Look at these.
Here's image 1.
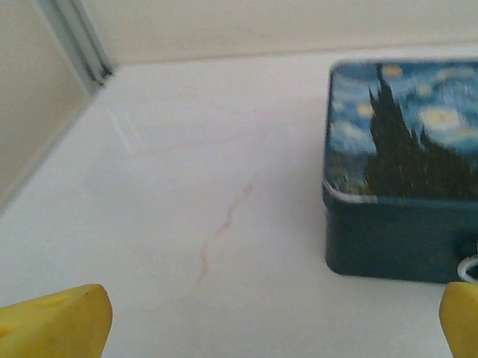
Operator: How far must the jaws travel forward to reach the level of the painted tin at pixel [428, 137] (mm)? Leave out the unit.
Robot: 92
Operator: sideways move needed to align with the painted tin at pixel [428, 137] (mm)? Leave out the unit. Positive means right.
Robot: 79
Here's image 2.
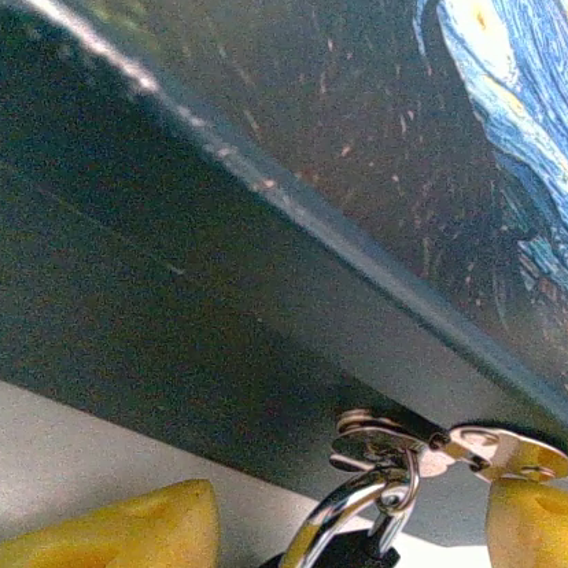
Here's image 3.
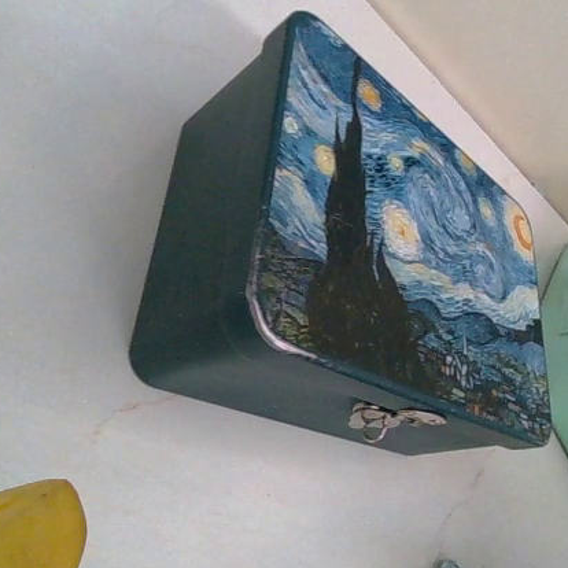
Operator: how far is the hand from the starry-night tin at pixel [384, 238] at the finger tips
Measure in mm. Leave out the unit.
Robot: 112
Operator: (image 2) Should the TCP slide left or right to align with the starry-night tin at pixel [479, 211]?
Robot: right
